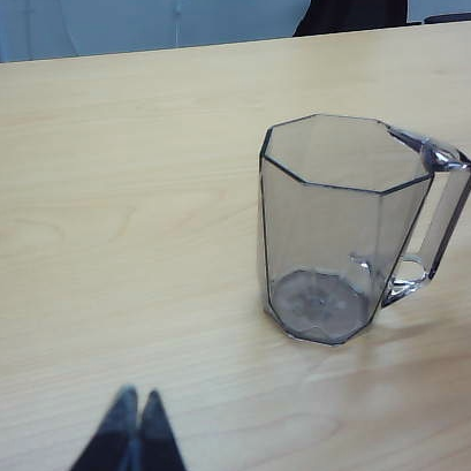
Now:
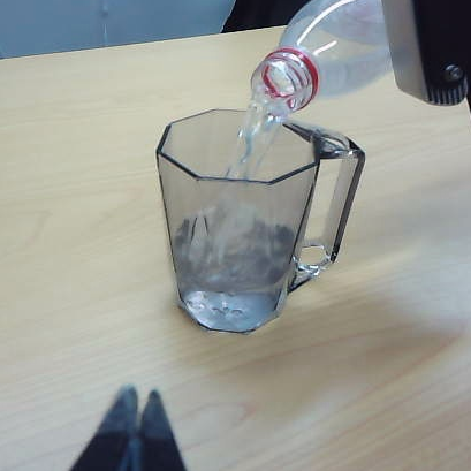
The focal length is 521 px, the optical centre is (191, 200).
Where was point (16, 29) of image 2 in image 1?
[92, 27]
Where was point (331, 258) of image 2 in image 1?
[429, 275]
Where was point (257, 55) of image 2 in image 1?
[340, 60]
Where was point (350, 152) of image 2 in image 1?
[464, 166]
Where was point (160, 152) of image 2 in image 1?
[264, 156]
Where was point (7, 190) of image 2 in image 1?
[94, 183]
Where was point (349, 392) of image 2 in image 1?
[447, 416]
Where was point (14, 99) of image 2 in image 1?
[99, 95]
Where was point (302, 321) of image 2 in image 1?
[395, 338]
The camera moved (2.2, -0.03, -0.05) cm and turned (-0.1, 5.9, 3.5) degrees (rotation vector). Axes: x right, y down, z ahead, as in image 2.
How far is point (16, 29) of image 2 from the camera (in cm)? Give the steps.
In image 1: (92, 27)
Lens distortion: small
Without the rotation = (92, 27) rotated by (0.1, -5.9, -3.5) degrees = (24, 30)
Disparity in x = 24 − 16 = 8 px, too small to triangulate
Depth by eye ≈ 174.0 cm
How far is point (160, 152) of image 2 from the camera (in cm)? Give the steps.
In image 1: (264, 156)
Lens distortion: small
Without the rotation = (264, 156) rotated by (0.1, -5.9, -3.5) degrees = (207, 153)
Disparity in x = 207 − 160 = 47 px
Pixels from centre = 207 − 191 = 16 px
Depth = (focal length × move right − pixels from centre × move ahead) ÷ disparity = (521 × 2.2 − 16 × (-0.05)) ÷ 47 = (1146.2 − (-0.8)) ÷ 47 = 1147 ÷ 47 = 24.4 cm
